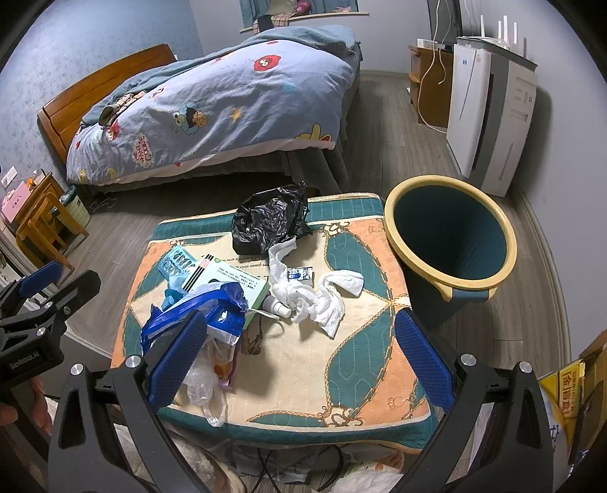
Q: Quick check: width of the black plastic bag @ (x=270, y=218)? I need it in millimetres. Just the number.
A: 135
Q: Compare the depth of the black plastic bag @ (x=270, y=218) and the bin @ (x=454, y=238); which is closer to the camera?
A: black plastic bag
